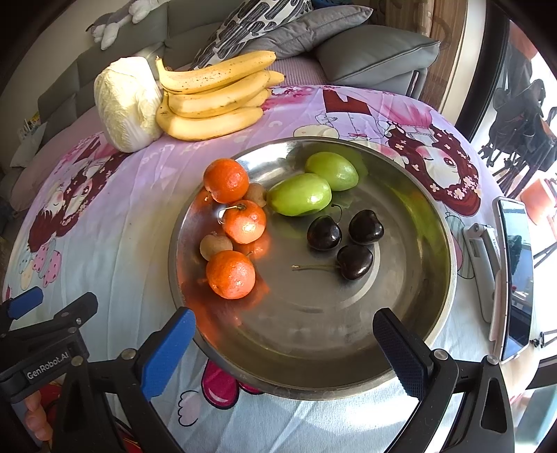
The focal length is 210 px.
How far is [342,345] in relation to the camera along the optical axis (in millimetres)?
140

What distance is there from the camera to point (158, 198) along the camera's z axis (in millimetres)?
220

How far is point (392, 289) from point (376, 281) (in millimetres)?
16

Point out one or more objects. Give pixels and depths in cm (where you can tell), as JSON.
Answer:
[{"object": "white stand", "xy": [485, 265]}, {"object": "napa cabbage", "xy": [127, 105], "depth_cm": 18.9}, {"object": "round steel tray", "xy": [336, 337], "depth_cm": 14.4}, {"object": "phone", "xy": [515, 275]}]

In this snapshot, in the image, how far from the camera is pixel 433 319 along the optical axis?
0.116 m

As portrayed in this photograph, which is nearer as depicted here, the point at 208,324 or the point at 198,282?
the point at 208,324

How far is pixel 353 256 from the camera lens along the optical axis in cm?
15.3

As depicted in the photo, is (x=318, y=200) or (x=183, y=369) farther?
(x=318, y=200)

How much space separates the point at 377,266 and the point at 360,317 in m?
0.047

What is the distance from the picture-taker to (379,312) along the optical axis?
9.5cm

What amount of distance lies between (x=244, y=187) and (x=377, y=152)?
0.141 meters

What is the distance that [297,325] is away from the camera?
0.494ft

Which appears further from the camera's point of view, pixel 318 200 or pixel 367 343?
pixel 318 200

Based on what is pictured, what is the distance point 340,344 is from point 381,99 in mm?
433

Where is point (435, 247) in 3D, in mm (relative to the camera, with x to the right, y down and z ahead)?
(132, 1, 150)

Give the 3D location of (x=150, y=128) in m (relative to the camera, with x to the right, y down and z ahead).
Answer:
(-0.210, -0.187, 0.257)

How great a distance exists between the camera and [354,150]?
0.651ft

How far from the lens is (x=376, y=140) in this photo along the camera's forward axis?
0.241 metres
